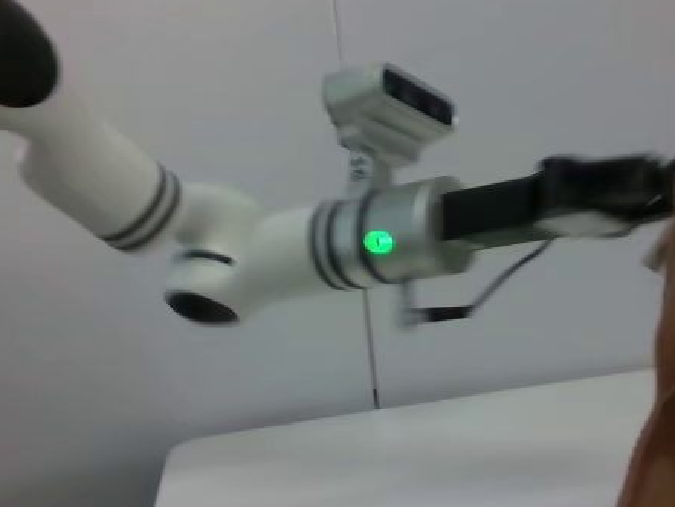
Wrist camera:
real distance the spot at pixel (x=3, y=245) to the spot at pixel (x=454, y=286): 16.2 inches
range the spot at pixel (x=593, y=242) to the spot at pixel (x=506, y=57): 7.9 inches
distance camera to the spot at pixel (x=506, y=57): 34.7 inches
